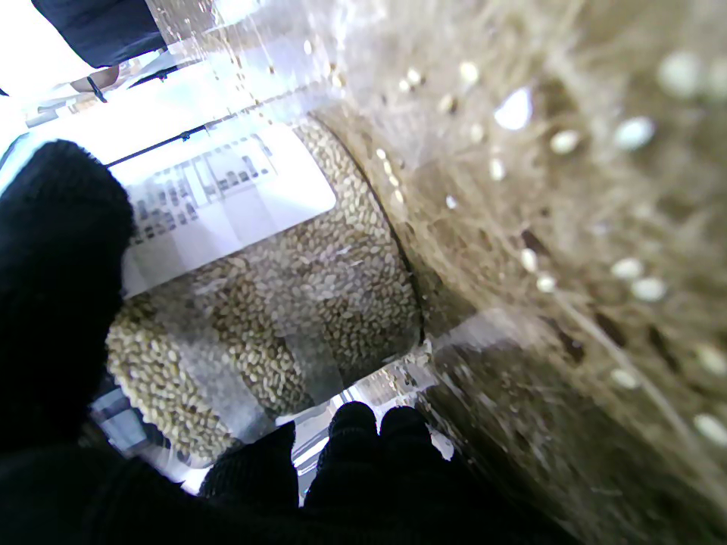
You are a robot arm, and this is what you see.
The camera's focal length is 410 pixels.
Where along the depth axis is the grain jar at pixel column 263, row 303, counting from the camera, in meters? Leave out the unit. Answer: 0.091
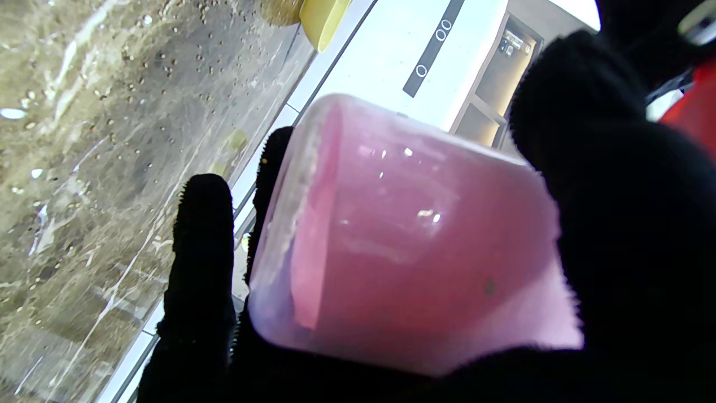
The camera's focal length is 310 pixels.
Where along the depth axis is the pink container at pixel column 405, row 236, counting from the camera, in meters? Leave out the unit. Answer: 0.069
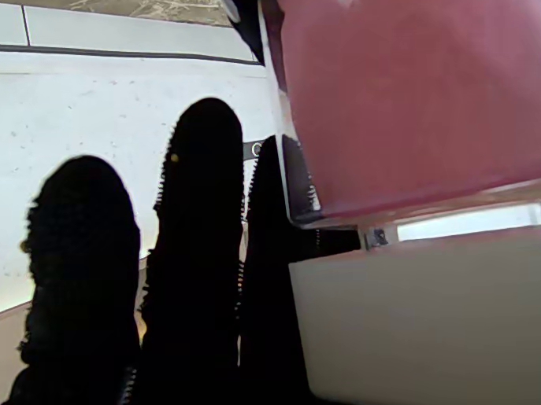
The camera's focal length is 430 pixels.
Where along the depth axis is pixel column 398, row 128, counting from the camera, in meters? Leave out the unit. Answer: 0.079
